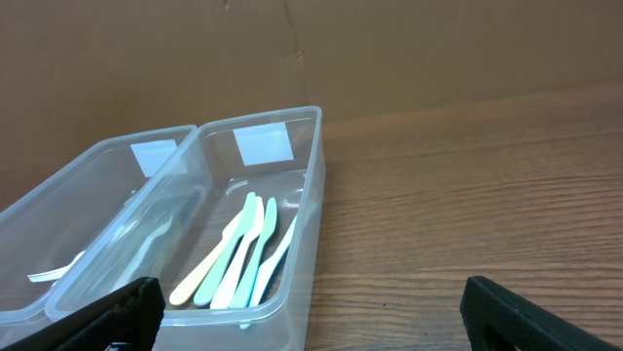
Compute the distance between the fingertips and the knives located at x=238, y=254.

28.6 cm.

